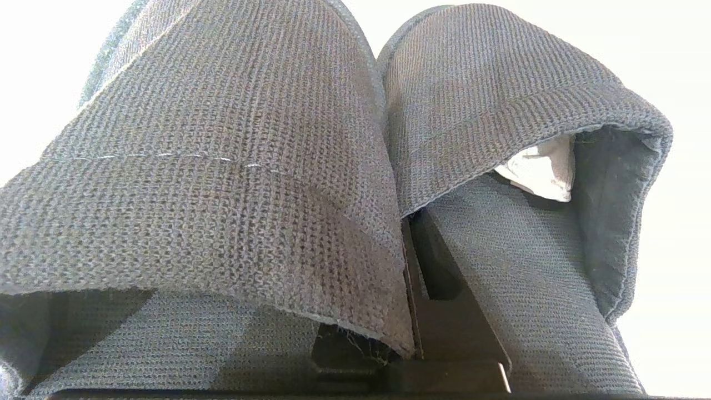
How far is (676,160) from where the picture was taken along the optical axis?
463 millimetres

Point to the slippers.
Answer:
(344, 183)
